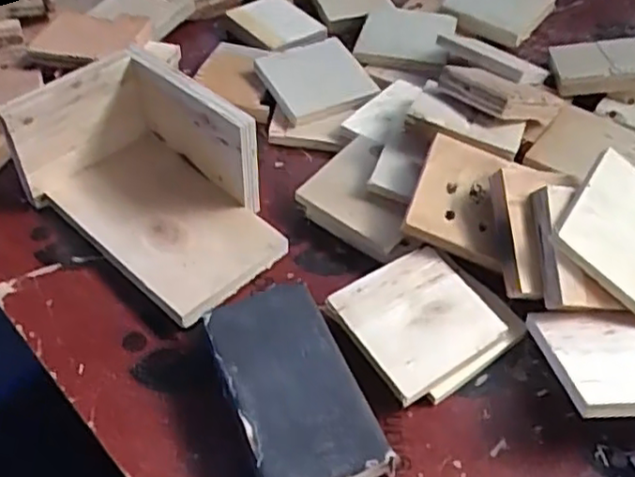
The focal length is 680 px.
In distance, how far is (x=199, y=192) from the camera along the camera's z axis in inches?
20.67

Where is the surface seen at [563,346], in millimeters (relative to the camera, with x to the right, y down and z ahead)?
(157, 69, 438)

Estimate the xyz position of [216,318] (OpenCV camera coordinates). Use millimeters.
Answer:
(-65, 52, 432)

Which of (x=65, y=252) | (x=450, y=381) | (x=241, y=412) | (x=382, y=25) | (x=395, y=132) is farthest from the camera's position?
(x=382, y=25)

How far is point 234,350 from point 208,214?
0.131 m

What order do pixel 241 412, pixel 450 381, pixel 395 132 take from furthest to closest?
pixel 395 132 > pixel 450 381 > pixel 241 412

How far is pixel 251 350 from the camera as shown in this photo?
1.362ft

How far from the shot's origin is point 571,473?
417mm

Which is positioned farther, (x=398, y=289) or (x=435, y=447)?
(x=398, y=289)

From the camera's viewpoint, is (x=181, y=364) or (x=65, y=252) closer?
(x=181, y=364)

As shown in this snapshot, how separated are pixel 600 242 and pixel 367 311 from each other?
16.6cm

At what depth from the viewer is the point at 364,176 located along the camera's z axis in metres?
0.542

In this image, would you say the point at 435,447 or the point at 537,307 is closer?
the point at 435,447

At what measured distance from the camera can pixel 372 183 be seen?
523 millimetres

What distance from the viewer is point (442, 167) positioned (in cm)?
50.0

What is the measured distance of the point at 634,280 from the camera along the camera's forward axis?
467mm

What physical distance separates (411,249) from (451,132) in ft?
0.313

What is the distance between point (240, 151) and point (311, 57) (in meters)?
0.158

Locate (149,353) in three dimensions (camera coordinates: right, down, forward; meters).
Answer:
(-0.113, 0.077, 0.450)

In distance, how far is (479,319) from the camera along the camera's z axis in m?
0.447

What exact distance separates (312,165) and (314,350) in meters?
0.205

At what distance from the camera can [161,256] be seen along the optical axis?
0.481 meters

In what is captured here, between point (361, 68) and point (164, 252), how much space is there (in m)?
0.254
